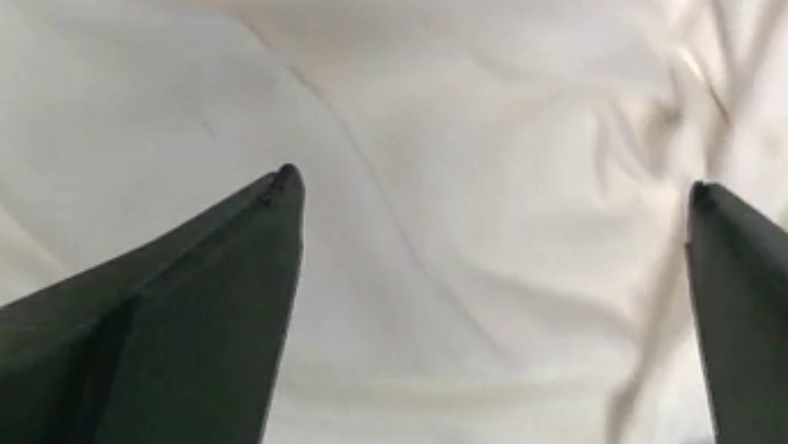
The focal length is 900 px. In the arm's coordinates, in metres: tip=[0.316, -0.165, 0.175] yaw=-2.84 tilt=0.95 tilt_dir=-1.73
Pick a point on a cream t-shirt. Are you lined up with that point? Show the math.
Cream t-shirt: pixel (490, 63)
Going straight down, the gripper lands at: (246, 114)
Gap right in the picture ~ 0.089 m
Gap up in the picture ~ 0.015 m
Picture right, in the arm's axes = (cos(yaw), sin(yaw)) = (cos(-2.84), sin(-2.84)) = (-0.955, -0.297)
Picture up, in the arm's axes = (-sin(yaw), cos(yaw)) = (0.297, -0.955)
Move = gap right * picture right + gap up * picture up = 0.089 * (-0.955, -0.297) + 0.015 * (0.297, -0.955) = (-0.081, -0.041) m
Goal = tip + move = (0.316, -0.165) + (-0.081, -0.041) = (0.235, -0.206) m
Distance to move = sqrt((-0.081)**2 + (-0.041)**2) = 0.091 m
Lined up (within 0.02 m)? 0.091 >= 0.02, so no
